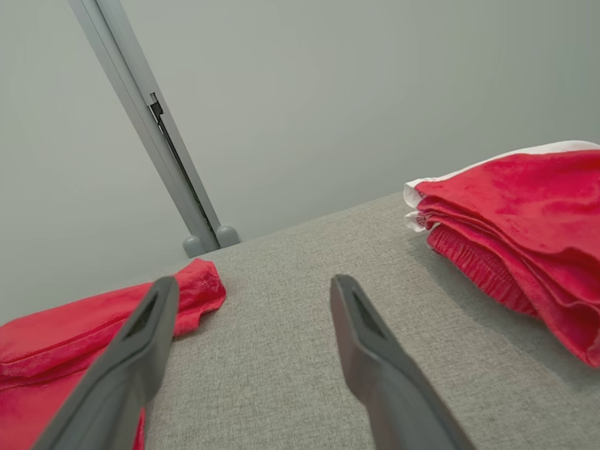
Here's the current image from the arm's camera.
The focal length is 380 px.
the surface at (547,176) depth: 25.3 centimeters
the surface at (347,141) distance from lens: 64.5 centimeters
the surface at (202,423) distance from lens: 19.7 centimeters
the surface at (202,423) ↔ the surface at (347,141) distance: 52.7 centimeters
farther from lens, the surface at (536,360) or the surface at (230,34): the surface at (230,34)
